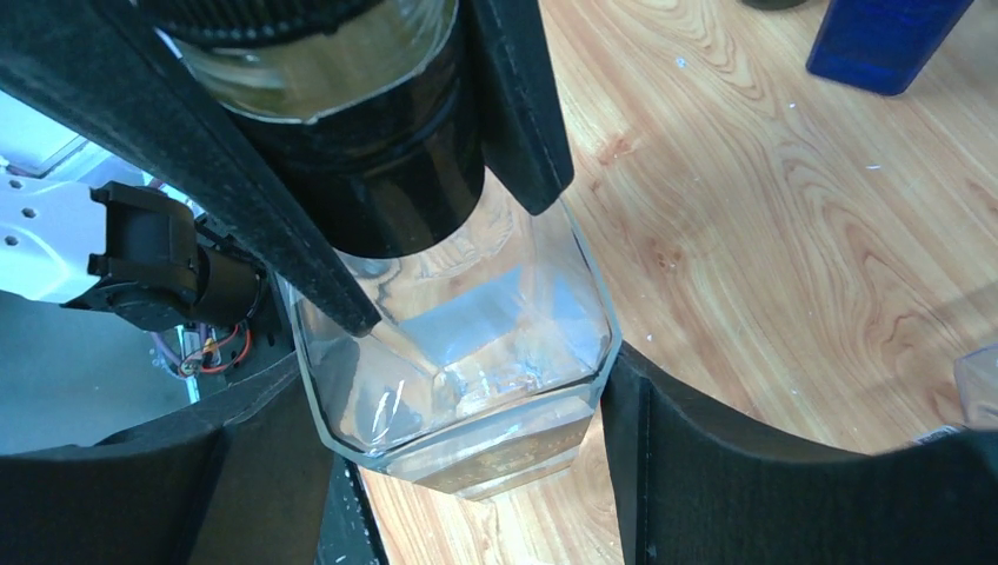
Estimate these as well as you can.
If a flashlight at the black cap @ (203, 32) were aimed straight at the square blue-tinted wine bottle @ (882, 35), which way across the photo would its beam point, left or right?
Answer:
right
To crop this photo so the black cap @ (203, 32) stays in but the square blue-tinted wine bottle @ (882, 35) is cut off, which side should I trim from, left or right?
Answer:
right
